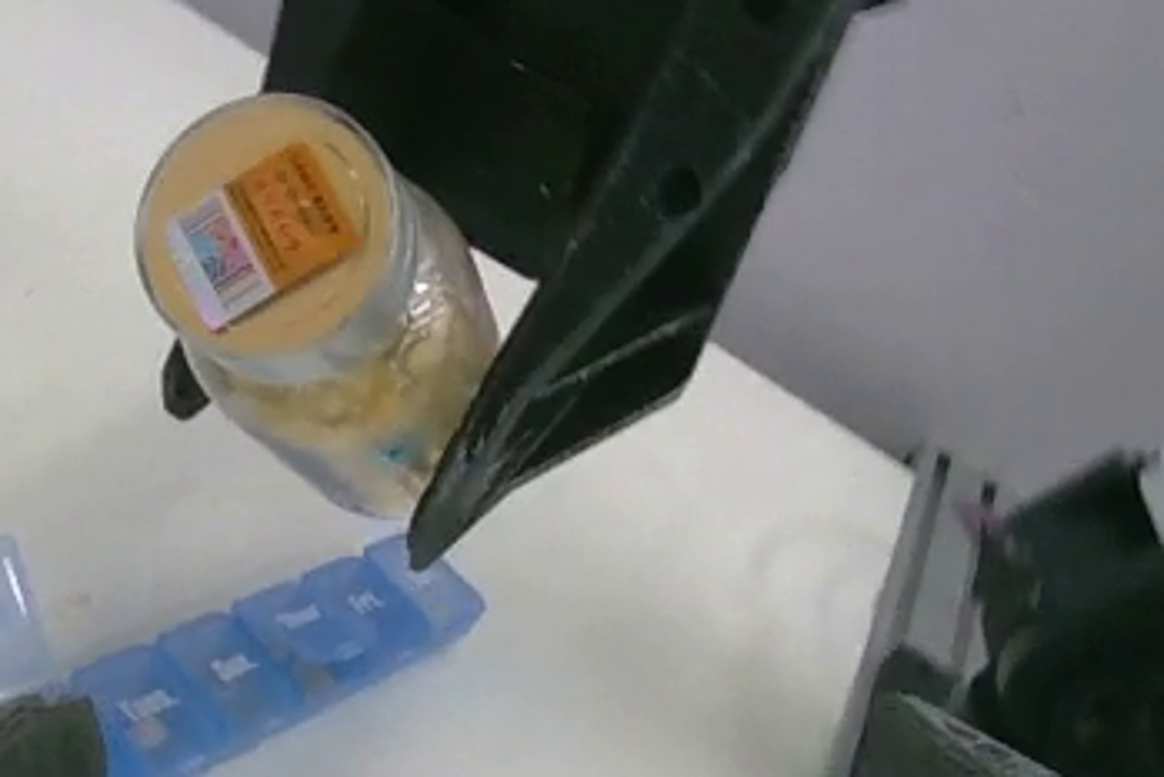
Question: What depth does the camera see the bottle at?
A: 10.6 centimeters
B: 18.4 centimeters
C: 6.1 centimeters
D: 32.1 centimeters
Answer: B: 18.4 centimeters

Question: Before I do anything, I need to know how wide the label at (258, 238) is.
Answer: 1.7 centimeters

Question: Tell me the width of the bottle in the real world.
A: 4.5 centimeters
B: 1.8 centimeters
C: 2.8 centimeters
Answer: A: 4.5 centimeters

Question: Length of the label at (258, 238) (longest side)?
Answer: 2.5 centimeters

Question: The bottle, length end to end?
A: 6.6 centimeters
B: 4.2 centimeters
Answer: A: 6.6 centimeters

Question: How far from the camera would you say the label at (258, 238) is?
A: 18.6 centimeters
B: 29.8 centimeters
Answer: A: 18.6 centimeters

